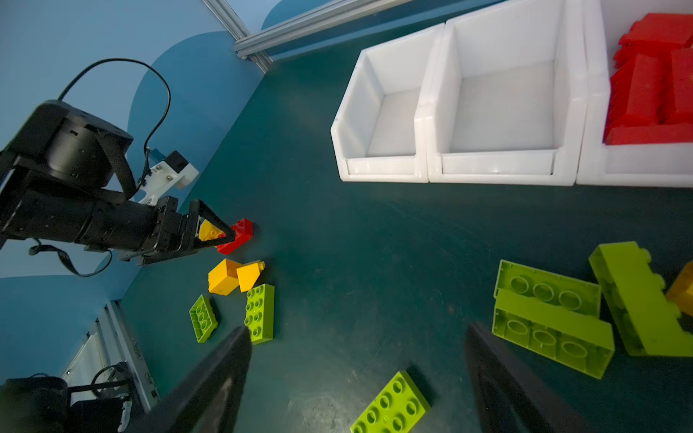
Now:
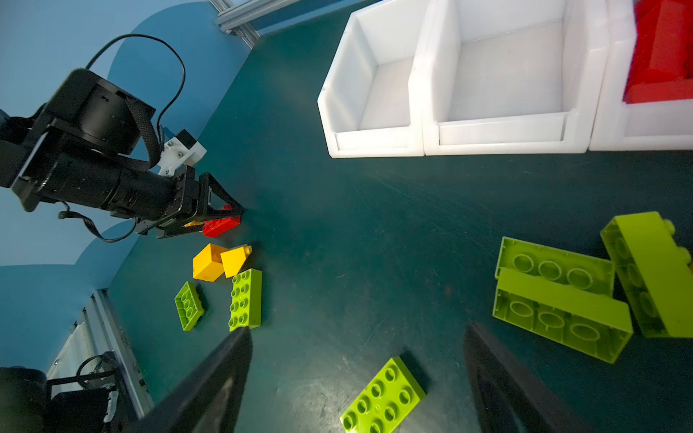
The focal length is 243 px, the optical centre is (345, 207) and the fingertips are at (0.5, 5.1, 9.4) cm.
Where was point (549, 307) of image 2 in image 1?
[542, 326]
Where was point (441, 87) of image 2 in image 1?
[443, 121]
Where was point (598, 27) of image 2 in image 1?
[579, 80]
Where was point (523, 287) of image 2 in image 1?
[519, 307]
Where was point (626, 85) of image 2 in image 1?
[605, 128]
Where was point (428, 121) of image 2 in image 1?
[432, 152]
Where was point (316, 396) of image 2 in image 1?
[326, 408]
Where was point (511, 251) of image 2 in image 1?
[509, 273]
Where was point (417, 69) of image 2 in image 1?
[422, 106]
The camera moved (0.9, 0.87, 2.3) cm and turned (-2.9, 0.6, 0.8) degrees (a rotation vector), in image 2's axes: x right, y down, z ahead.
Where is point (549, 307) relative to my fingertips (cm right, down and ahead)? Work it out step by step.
Match in image 1: (542, 326)
Lens distortion: small
Without the rotation = (542, 326) rotated by (2.9, -0.6, -0.8) degrees = (535, 308)
Shift in x = 535 - 549 = -14 px
Pixels from centre = 535 - 345 = 190 px
Depth = (focal length × move right - pixels from centre × move ahead) / shift = (243 × 0.9 - 190 × 2.3) / (-14) = (218.7 - 437) / (-14) = -218.3 / (-14) = 15.6 cm
Right of the camera ≈ 13.1 cm
Down from the camera ≈ 6.0 cm
Offset = (right, down, depth) - fingertips = (13.1, 6.0, 15.6) - (0.5, 5.1, 9.4) = (12.6, 0.9, 6.2) cm
If I closed now, would that point be between the fingertips? no
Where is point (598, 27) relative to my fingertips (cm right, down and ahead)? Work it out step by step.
Match in image 1: (579, 80)
Lens distortion: small
Without the rotation = (579, 80) rotated by (2.9, -0.6, -0.8) degrees = (579, 62)
Shift in y = 62 - 27 = 35 px
Pixels from centre = 62 - 207 = -145 px
Depth = (focal length × move down - pixels from centre × move ahead) / shift = (243 × 0.87 - (-145) × 2.3) / 35 = (211.41 - (-333.5)) / 35 = 544.91 / 35 = 15.6 cm
Right of the camera ≈ 16.4 cm
Down from the camera ≈ -10.8 cm
Offset = (right, down, depth) - fingertips = (16.4, -10.8, 15.6) - (0.5, 5.1, 9.4) = (15.9, -15.9, 6.2) cm
If I closed now, would that point be between the fingertips? no
